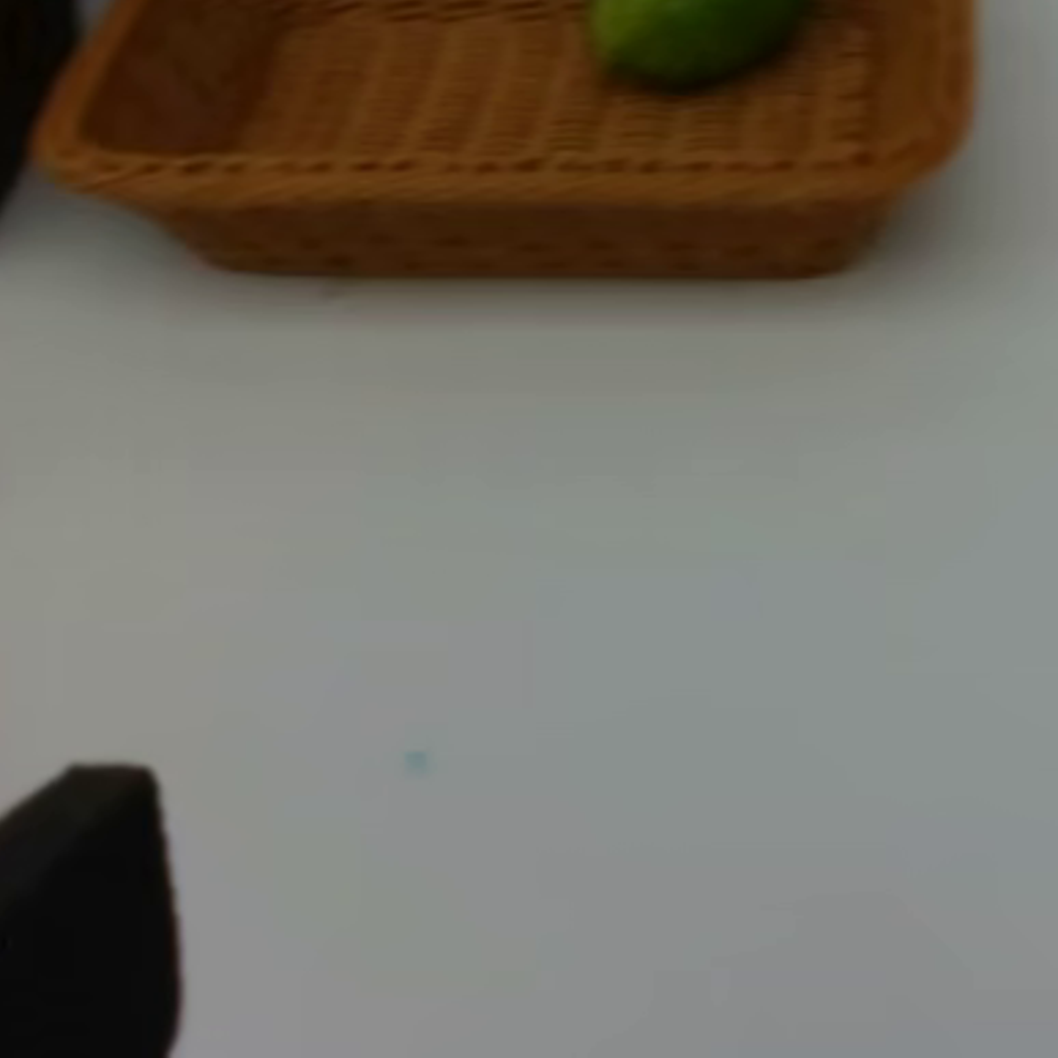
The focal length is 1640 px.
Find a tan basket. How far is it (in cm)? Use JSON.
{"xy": [386, 105], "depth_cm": 62.1}
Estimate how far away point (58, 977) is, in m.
0.102
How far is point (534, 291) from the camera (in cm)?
55.2
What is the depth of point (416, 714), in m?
0.440
